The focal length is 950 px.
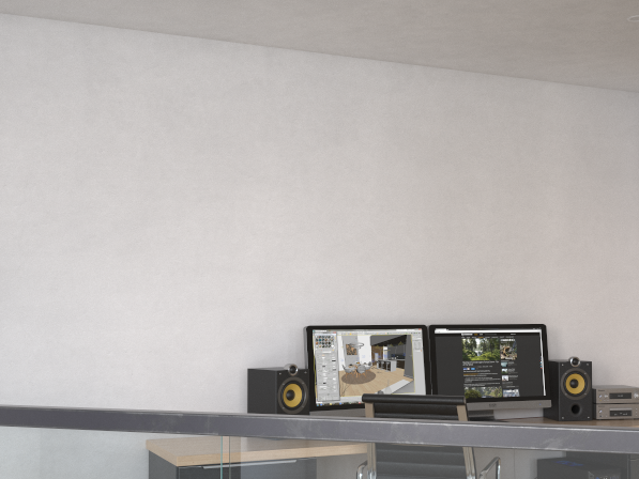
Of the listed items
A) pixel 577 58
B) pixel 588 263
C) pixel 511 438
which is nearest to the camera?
pixel 511 438

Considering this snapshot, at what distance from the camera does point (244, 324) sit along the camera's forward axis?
4.72 m

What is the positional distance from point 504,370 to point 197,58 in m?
2.29

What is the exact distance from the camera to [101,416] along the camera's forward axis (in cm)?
235

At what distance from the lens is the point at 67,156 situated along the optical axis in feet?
14.6

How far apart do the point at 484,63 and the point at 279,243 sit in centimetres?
150

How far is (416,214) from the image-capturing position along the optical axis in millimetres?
5135

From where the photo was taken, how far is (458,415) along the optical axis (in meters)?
3.97

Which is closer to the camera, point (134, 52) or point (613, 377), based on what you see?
point (134, 52)

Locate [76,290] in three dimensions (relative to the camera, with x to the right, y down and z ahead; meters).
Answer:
(-1.12, 0.24, 4.43)

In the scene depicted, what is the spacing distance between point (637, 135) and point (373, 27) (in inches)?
83.5

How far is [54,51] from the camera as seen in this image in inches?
176

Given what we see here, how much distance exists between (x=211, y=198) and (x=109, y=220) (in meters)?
0.50

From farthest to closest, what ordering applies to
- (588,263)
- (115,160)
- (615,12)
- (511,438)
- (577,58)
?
(588,263) → (577,58) → (115,160) → (615,12) → (511,438)

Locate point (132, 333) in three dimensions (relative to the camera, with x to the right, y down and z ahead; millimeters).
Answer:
(-880, 442, 4507)

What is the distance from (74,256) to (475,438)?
2.87 m

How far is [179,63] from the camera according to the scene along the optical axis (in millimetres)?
4695

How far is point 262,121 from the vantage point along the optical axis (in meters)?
4.84

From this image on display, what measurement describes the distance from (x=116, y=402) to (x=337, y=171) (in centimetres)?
161

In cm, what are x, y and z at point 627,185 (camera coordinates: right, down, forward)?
(187, -33, 570)

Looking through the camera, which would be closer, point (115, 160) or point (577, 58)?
point (115, 160)

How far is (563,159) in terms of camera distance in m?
5.53

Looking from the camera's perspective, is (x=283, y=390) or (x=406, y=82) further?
(x=406, y=82)
